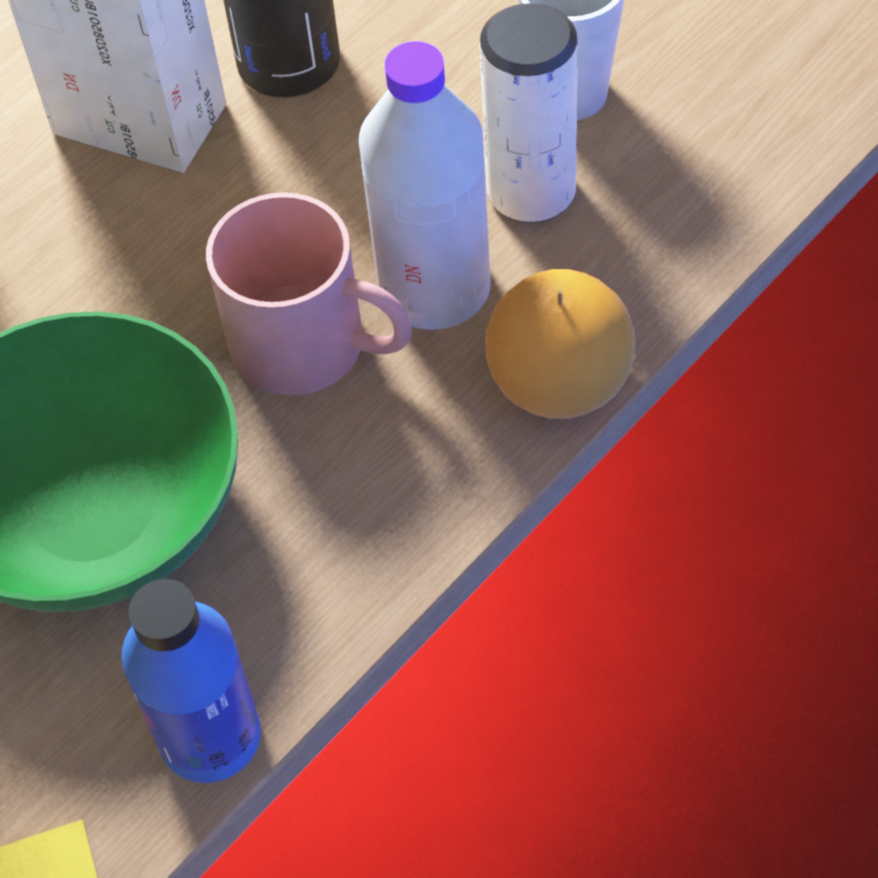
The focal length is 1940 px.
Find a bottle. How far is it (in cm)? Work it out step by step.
Location: (427, 191)
Endpoints: (365, 189), (484, 181)
Size in the image = √((484 − 365)² + (189 − 181)²) = 119 px
True size ≈ 6.4 cm
Distance = focal length × true size ÷ size in the image = 1940 × 6.4 ÷ 119 = 104.3 cm
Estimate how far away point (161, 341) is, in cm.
105.5
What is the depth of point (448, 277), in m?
1.074
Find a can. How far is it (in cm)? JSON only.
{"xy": [529, 111], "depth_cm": 106.3}
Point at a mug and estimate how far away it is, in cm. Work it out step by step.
Location: (290, 267)
Endpoints: (250, 199), (340, 378)
Size in the image = √((340 − 250)² + (378 − 199)²) = 200 px
True size ≈ 11.2 cm
Distance = focal length × true size ÷ size in the image = 1940 × 11.2 ÷ 200 = 108.6 cm
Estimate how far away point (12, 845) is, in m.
0.957
